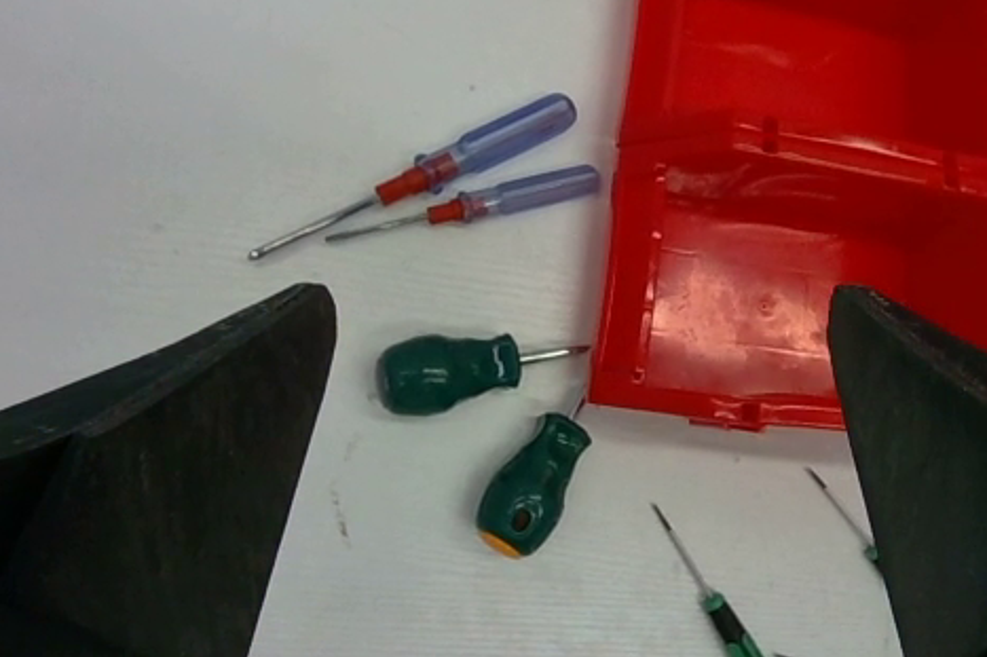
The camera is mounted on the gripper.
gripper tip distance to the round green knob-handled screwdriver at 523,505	21 cm.
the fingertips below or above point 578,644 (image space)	Above.
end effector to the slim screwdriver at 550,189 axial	17 cm.
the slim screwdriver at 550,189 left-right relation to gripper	Left.
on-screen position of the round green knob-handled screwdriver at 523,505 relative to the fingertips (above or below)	Below.
